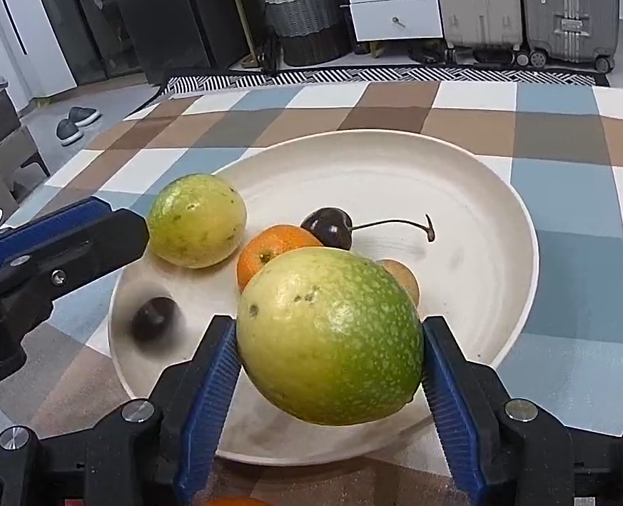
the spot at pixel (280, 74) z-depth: 177.1 centimetres.
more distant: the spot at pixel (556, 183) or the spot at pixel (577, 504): The spot at pixel (556, 183).
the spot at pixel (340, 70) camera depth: 164.5 centimetres.
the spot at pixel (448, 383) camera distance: 8.9 centimetres.
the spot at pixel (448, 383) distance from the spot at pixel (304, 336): 3.4 centimetres.
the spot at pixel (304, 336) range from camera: 9.9 centimetres.
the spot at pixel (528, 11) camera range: 119.9 centimetres.
